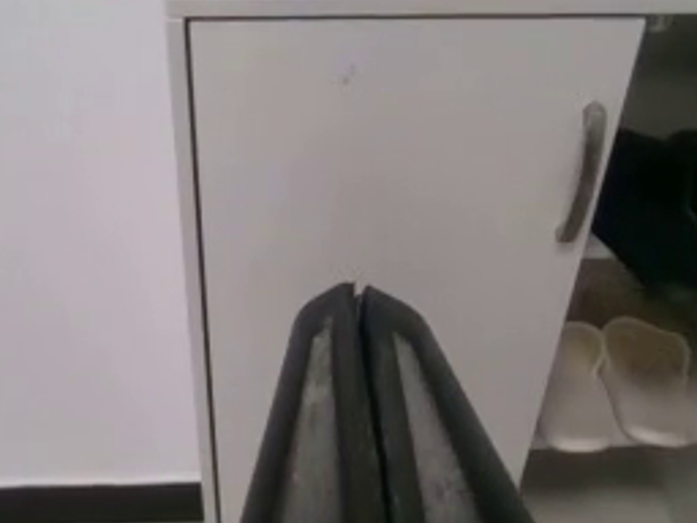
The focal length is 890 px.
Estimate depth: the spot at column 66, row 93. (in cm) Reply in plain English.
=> In camera coordinates, the spot at column 66, row 93 has a depth of 69cm.
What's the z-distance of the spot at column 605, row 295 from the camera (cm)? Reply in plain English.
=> From where the picture was taken, the spot at column 605, row 295 is about 84cm away.
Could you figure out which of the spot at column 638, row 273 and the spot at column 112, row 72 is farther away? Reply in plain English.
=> Comparing the spot at column 112, row 72 and the spot at column 638, row 273, the more distant object is the spot at column 112, row 72.
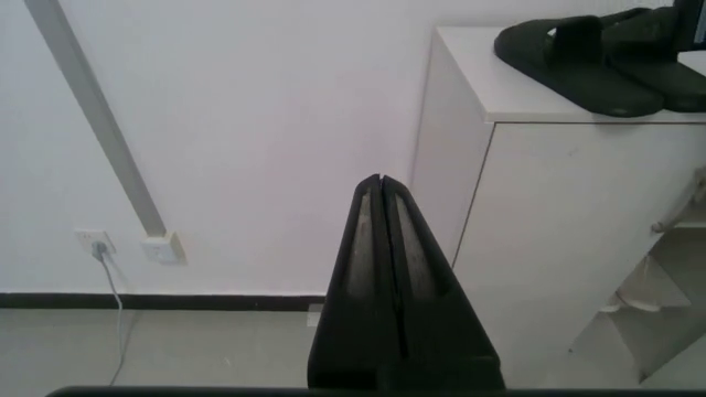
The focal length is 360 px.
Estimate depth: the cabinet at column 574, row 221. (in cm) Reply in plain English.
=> In camera coordinates, the cabinet at column 574, row 221 has a depth of 36cm.
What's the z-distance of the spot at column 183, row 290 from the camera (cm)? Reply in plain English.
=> From where the picture was taken, the spot at column 183, row 290 is about 85cm away.
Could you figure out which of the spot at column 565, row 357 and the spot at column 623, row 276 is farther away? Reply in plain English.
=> Comparing the spot at column 623, row 276 and the spot at column 565, row 357, the more distant object is the spot at column 565, row 357.
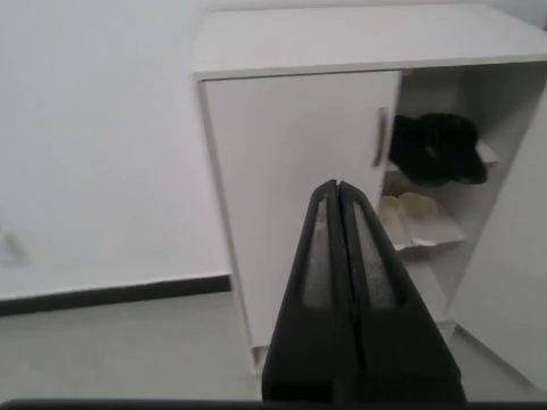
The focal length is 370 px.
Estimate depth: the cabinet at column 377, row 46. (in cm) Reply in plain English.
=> In camera coordinates, the cabinet at column 377, row 46 has a depth of 42cm.
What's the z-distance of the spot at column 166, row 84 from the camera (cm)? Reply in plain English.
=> From where the picture was taken, the spot at column 166, row 84 is about 64cm away.
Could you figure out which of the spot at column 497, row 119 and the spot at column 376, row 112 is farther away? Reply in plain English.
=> Comparing the spot at column 376, row 112 and the spot at column 497, row 119, the more distant object is the spot at column 497, row 119.
